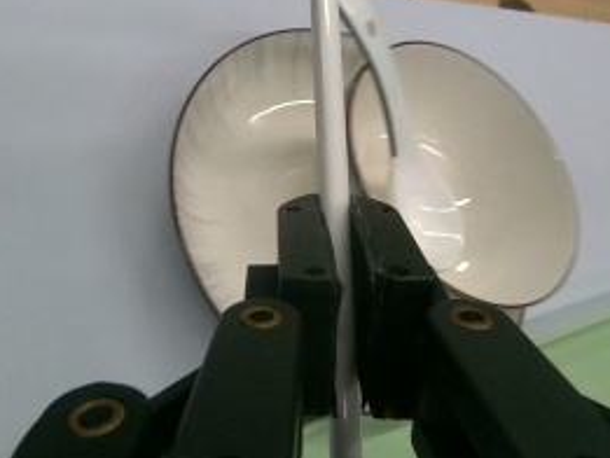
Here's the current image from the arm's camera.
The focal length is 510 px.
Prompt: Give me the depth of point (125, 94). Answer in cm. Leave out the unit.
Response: 22.7

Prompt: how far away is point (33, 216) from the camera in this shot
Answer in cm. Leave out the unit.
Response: 19.1

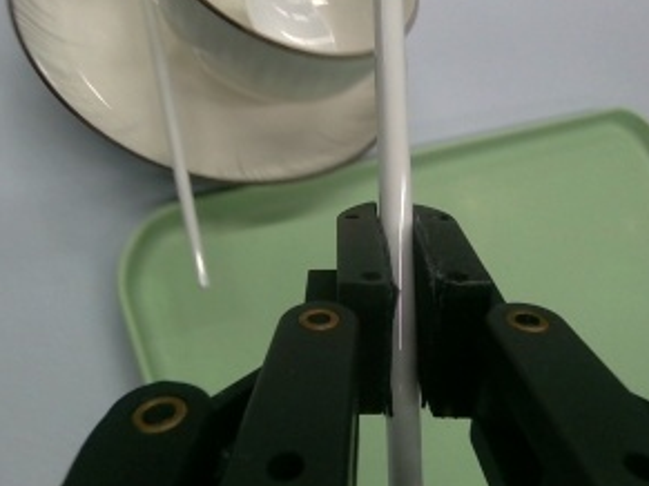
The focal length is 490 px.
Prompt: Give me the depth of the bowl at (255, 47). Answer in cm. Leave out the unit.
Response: 17.9

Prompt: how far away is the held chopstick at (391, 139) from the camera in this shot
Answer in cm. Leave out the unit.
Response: 10.0

